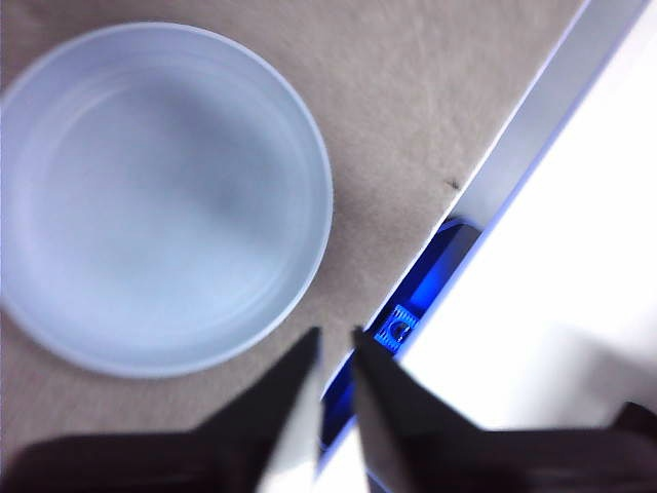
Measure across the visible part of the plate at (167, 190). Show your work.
Physical span ≈ 19.6 cm
Opposite edges: (167, 23), (167, 375)
Apparent span = 375 − 23 = 352 px
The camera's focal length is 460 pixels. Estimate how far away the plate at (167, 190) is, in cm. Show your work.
Distance from the camera = focal length × physical span / apparent span = 460 × 19.6 / 352 = 25.6 cm
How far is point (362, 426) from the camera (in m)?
0.111
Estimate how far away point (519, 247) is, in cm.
28.0
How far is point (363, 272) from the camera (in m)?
0.282
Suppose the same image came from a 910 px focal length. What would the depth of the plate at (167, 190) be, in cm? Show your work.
Distance from the camera = focal length × physical span / apparent span = 910 × 19.6 / 352 = 50.7 cm
